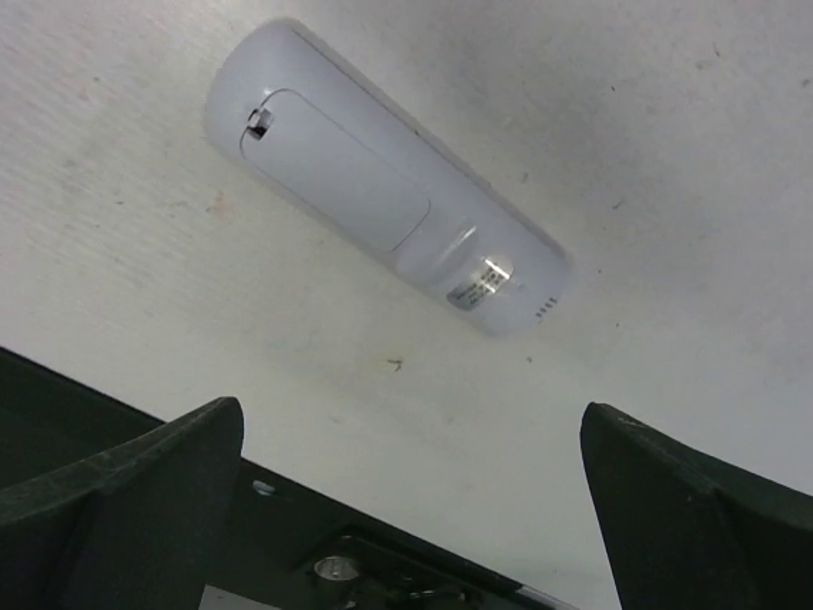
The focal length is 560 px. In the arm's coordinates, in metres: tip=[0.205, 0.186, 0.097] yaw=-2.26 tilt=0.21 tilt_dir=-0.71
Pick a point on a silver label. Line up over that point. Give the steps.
Silver label: pixel (495, 274)
Spot straight below the gripper: (411, 274)
Gap right in the picture ~ 0.031 m
Gap up in the picture ~ 0.001 m
Picture right, in the arm's axes = (cos(yaw), sin(yaw)) = (cos(-2.26), sin(-2.26)) = (-0.636, -0.772)
Picture up, in the arm's axes = (-sin(yaw), cos(yaw)) = (0.772, -0.636)
Move = gap right * picture right + gap up * picture up = 0.031 * (-0.636, -0.772) + 0.001 * (0.772, -0.636) = (-0.019, -0.025) m
Target = tip + move = (0.205, 0.186) + (-0.019, -0.025) = (0.186, 0.161) m
Length of the move = sqrt((-0.019)**2 + (-0.025)**2) = 0.031 m
Already lined up (within 0.02 m)? 0.031 >= 0.02, so no
